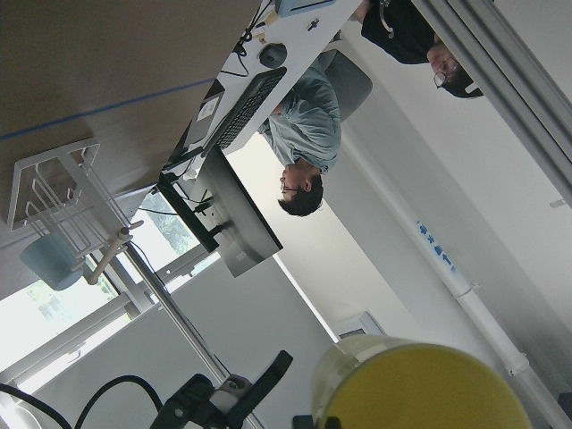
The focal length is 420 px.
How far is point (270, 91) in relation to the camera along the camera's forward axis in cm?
136.3

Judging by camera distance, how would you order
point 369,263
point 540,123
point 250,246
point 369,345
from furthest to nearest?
point 369,263, point 250,246, point 540,123, point 369,345

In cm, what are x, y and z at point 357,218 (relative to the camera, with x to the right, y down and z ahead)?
(42.5, 1.0, 247.0)

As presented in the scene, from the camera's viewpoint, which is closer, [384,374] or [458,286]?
[384,374]

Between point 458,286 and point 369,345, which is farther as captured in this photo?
point 458,286

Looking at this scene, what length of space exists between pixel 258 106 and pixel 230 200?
1.522 ft

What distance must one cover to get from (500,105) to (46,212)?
2.622 ft

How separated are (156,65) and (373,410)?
22.95 inches

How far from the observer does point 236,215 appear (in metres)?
1.130

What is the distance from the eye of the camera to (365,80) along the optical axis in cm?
197.4

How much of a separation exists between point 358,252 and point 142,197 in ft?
5.083

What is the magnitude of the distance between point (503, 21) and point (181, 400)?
49.7 centimetres

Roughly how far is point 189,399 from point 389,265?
2.333 meters

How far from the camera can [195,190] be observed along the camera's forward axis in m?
1.294

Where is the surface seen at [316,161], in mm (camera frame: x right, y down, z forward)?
(141, -257, 1924)

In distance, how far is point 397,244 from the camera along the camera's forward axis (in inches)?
99.76

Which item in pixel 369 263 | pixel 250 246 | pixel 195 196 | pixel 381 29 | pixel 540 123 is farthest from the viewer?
pixel 369 263

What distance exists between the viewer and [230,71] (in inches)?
42.21

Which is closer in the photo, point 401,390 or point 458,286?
point 401,390

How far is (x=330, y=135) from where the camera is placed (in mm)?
1817

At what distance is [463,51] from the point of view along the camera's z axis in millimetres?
492

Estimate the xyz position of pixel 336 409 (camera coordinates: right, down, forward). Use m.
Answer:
(0.023, 0.090, 0.194)

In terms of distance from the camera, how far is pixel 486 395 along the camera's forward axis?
7.97 inches
